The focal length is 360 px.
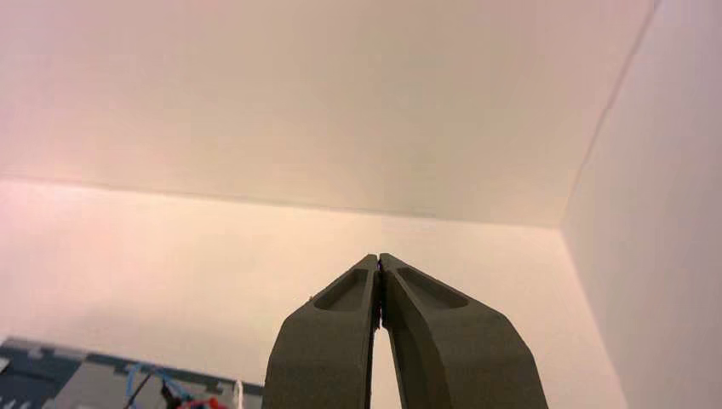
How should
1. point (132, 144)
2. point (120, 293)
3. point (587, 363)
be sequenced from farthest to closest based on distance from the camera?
point (132, 144), point (120, 293), point (587, 363)

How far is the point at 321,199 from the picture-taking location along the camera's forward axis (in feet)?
2.150

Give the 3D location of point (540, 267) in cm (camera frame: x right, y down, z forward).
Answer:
(29.1, 9.7, 56.9)

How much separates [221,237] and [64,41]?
1.220 ft

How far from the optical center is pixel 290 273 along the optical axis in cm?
56.1

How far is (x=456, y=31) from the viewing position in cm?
46.4

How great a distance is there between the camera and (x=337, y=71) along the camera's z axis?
1.676 ft

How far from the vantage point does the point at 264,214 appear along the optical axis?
2.188 feet

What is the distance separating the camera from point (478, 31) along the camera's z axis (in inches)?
18.12

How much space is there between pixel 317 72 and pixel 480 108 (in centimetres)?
24.1

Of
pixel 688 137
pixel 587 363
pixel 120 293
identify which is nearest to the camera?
pixel 688 137

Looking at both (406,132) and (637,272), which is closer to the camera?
(637,272)

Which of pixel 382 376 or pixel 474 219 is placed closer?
pixel 382 376

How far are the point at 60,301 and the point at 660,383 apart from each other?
766 mm

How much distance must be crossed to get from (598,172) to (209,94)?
23.20 inches

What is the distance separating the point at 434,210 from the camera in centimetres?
64.0

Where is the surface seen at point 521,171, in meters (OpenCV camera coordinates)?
(0.264, -0.056, 0.574)

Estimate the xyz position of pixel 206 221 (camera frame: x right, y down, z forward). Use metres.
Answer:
(-0.268, 0.026, 0.650)

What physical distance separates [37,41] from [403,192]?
60.9 centimetres

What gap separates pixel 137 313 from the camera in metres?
0.503

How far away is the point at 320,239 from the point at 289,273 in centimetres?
8.6

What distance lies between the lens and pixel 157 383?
0.349 metres

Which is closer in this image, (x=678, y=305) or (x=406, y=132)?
(x=678, y=305)
